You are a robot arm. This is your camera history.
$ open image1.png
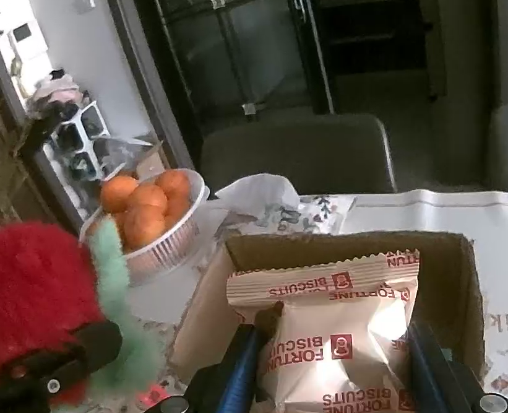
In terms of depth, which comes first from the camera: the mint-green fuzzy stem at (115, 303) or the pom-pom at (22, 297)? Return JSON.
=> {"value": "pom-pom"}
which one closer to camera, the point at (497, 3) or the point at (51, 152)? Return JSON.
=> {"value": "point at (497, 3)"}
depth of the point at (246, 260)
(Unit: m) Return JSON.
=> {"value_m": 0.384}
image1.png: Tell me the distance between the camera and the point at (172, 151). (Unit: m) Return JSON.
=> {"value_m": 1.864}
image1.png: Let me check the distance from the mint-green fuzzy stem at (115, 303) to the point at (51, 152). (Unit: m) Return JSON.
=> {"value_m": 2.026}
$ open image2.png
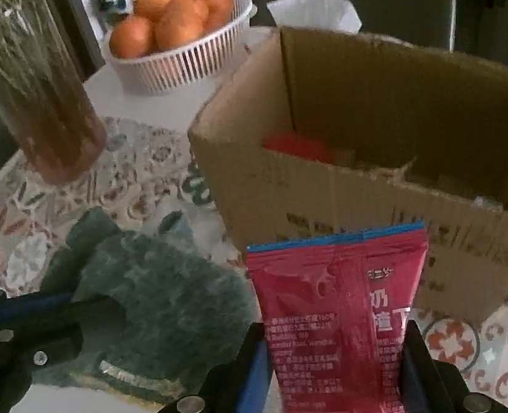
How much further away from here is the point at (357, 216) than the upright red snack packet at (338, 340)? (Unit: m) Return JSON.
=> {"value_m": 0.120}
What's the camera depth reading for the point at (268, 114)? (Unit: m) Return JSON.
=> {"value_m": 0.338}
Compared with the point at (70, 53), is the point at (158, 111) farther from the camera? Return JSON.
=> {"value": false}
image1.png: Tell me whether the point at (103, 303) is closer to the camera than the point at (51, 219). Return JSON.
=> {"value": true}
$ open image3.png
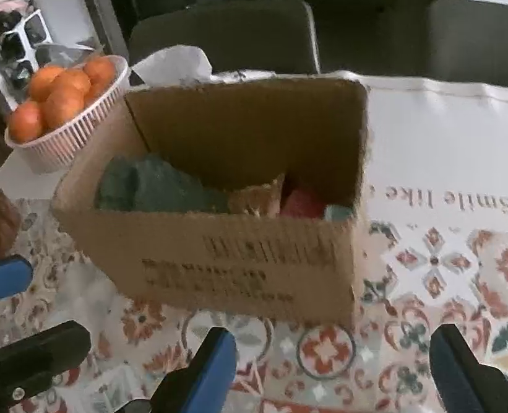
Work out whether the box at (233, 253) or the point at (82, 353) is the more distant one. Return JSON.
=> {"value": "box at (233, 253)"}
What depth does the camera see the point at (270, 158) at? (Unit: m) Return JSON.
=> {"value_m": 0.372}
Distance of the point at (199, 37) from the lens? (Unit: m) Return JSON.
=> {"value_m": 0.638}
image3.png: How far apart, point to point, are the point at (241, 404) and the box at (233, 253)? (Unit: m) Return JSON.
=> {"value_m": 0.139}
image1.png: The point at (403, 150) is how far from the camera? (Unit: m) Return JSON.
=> {"value_m": 1.853}
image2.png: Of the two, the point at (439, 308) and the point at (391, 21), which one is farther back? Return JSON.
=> {"value": "point at (391, 21)"}
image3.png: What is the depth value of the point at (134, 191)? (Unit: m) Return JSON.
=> {"value_m": 0.320}
